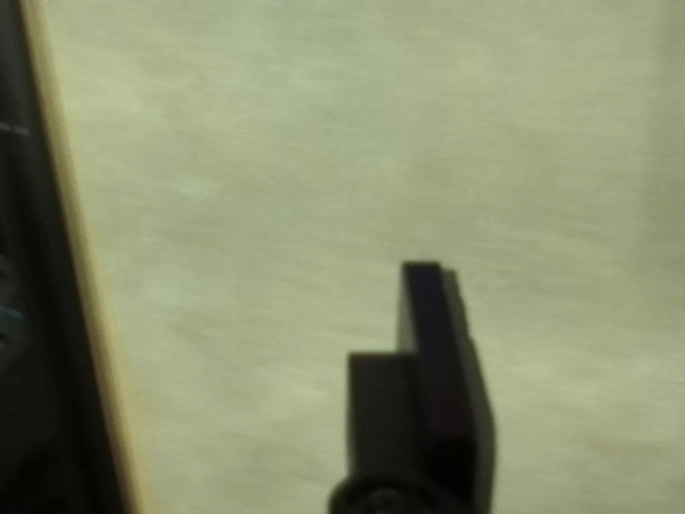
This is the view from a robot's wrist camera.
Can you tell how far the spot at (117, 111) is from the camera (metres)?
0.277
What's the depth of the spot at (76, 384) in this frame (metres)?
0.326
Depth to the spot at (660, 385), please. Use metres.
0.332
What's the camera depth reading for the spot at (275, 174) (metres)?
0.289
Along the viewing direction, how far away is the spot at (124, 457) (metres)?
0.342
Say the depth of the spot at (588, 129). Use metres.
0.287
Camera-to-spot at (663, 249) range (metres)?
0.307
